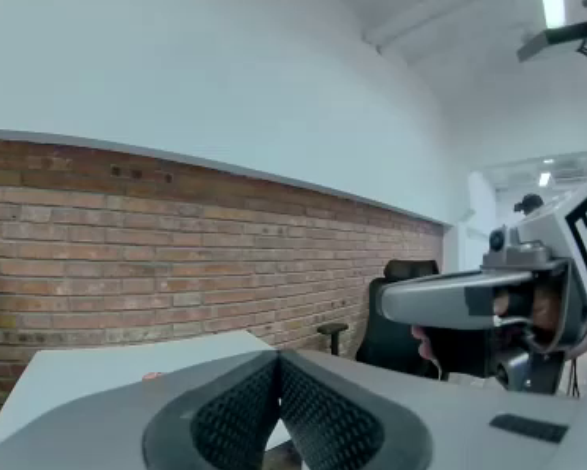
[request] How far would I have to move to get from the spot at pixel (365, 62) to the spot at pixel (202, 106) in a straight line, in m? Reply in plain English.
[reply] Somewhere around 1.398 m.
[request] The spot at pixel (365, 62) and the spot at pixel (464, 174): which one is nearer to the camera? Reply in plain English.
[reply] That would be the spot at pixel (365, 62).
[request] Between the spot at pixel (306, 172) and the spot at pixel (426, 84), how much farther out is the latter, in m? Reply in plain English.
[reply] The spot at pixel (426, 84) is 1.343 m farther back.
